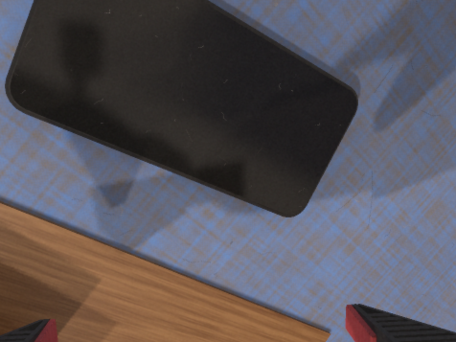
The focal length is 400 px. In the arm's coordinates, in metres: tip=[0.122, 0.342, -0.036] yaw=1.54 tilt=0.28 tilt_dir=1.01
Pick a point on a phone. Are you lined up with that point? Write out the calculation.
Phone: at (177, 84)
Going straight down, the gripper lands at: (173, 256)
Gap right in the image ~ 0.004 m
Gap up in the image ~ 0.082 m
Image right, in the arm's axes = (cos(yaw), sin(yaw)) = (cos(1.54), sin(1.54)) = (0.031, 1.000)
Image up, in the arm's axes = (-sin(yaw), cos(yaw)) = (-1.000, 0.031)
Move = gap right * image right + gap up * image up = 0.004 * (0.031, 1.000) + 0.082 * (-1.000, 0.031) = (-0.082, 0.007) m
Target = tip + move = (0.122, 0.342) + (-0.082, 0.007) = (0.040, 0.349) m
Length of the move = sqrt((-0.082)**2 + 0.007**2) = 0.082 m
Lined up (within 0.02 m)? 0.082 >= 0.02, so no
